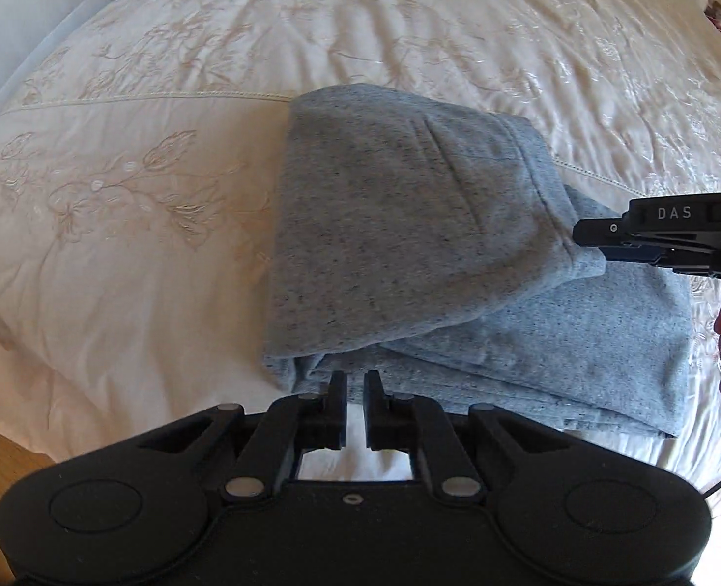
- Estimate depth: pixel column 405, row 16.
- 35.3 cm.
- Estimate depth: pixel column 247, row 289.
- 24.3 cm.
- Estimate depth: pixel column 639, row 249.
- 17.7 cm.
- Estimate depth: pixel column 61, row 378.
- 21.9 cm.
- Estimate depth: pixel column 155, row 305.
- 23.5 cm.
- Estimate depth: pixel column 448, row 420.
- 8.9 cm.
